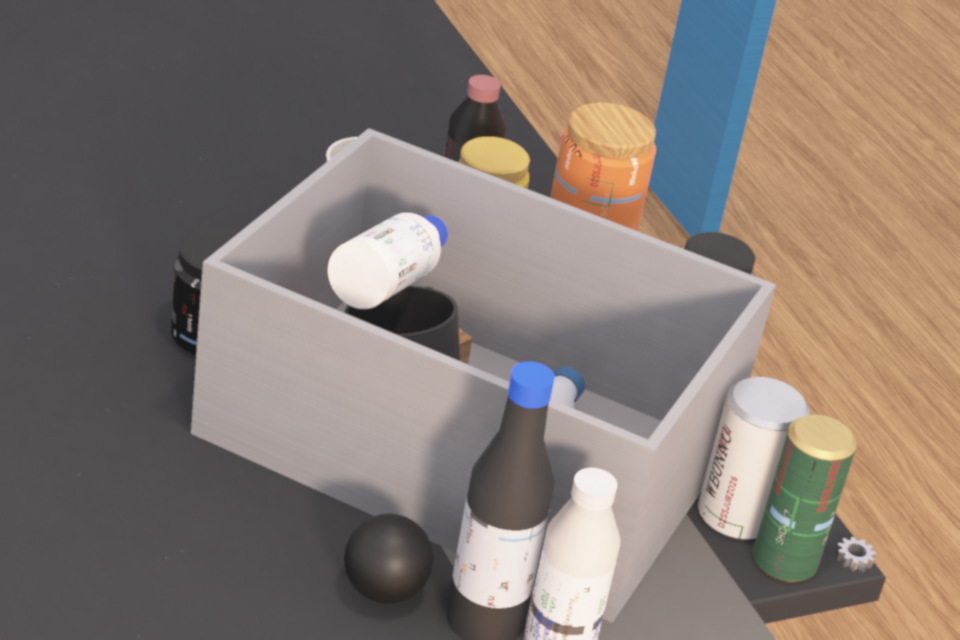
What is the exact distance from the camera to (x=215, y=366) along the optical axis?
1572 millimetres

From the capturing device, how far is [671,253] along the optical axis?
5.353 ft

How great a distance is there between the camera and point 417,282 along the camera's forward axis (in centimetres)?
176.8

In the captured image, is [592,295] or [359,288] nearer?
[359,288]

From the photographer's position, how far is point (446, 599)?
1505 mm

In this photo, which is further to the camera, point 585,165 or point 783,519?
point 585,165

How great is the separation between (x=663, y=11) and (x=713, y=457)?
2.458 metres

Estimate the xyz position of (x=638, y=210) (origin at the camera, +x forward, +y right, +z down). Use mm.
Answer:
(1870, 149, -103)

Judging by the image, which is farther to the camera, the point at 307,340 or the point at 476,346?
the point at 476,346

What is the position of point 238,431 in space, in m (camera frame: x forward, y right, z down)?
(1.595, -0.194, 0.089)

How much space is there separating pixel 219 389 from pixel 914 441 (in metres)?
1.562

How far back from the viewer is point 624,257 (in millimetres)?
1655

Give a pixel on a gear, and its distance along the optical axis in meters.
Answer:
(852,559), 1.596 meters

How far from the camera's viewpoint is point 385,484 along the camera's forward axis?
5.081 feet

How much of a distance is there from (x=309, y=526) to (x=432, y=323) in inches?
8.14

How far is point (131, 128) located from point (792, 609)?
33.17 inches

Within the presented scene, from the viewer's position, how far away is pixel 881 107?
3.731 m

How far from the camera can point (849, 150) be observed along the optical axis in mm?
3578
